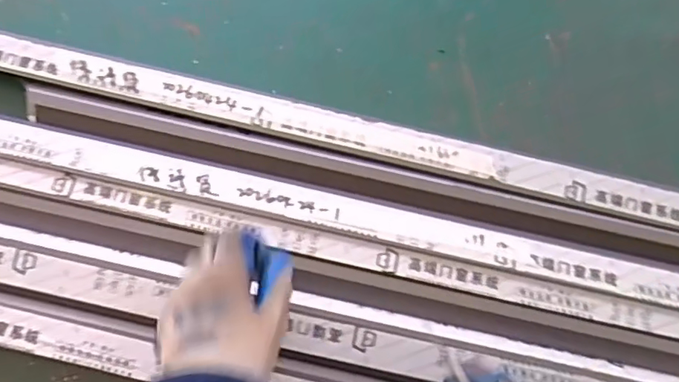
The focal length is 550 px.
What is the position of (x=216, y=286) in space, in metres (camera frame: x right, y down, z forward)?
(-0.077, 0.059, 0.343)

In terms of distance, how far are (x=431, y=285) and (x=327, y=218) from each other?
0.107 metres

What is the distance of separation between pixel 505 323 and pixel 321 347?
0.534 feet

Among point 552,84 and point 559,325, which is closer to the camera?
point 559,325

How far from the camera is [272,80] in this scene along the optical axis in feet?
1.784

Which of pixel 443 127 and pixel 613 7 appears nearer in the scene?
pixel 443 127

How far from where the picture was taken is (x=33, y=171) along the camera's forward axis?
477 millimetres

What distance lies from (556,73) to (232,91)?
33.5cm

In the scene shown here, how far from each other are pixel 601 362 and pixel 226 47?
0.452m

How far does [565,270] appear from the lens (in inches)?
19.39

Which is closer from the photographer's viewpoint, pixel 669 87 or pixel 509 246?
pixel 509 246

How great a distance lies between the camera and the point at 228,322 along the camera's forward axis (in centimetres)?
33.8

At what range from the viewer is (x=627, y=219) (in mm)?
518

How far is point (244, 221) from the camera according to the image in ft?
1.584

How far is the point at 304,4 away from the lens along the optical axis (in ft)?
1.865

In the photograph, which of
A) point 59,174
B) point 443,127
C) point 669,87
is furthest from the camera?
point 669,87

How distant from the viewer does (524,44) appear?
0.567m

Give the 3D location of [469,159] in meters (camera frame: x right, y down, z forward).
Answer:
(0.118, -0.029, 0.511)

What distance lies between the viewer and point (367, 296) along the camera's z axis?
49.0 centimetres

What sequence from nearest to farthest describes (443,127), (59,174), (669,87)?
1. (59,174)
2. (443,127)
3. (669,87)

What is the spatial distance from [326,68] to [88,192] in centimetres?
25.5

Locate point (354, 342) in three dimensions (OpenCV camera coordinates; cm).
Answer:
(1.2, 12.7, 46.7)

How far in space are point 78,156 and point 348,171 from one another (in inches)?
9.59
